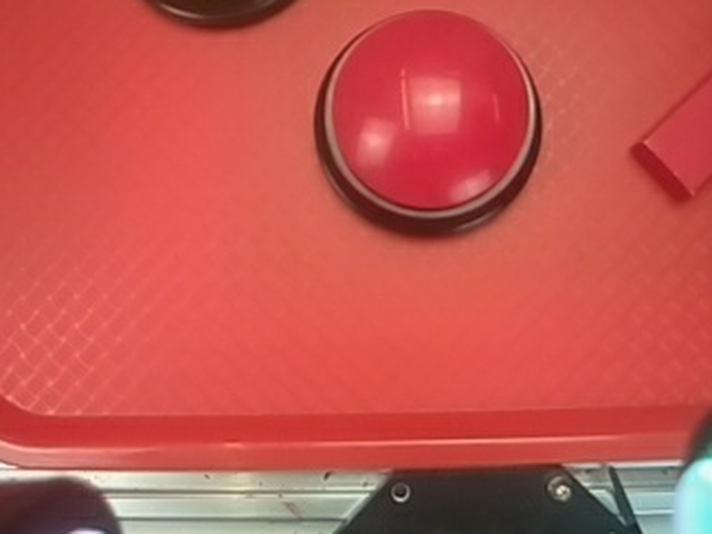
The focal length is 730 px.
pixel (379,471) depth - 284 millimetres
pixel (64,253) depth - 295 millimetres
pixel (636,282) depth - 283 millimetres
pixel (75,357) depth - 292 millimetres
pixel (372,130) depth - 258 millimetres
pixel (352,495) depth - 286 millimetres
